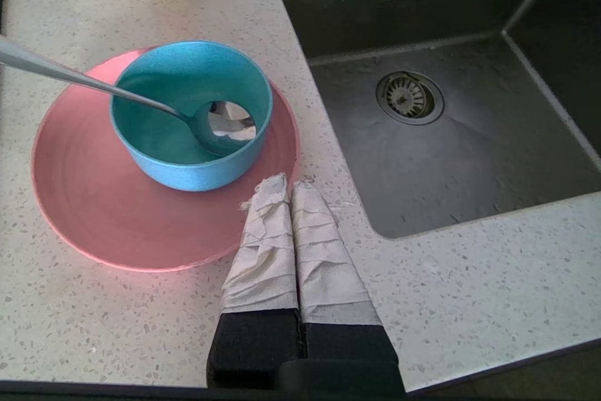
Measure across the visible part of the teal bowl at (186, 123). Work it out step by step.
Actual span ~ 12.0 cm
Opposite edges: (170, 187), (207, 41)
Span in the image = sqrt((207 - 170)**2 + (187 - 41)**2) = 151 px
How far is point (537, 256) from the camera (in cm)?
28.3
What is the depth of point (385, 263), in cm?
27.9
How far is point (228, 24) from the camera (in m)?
0.377
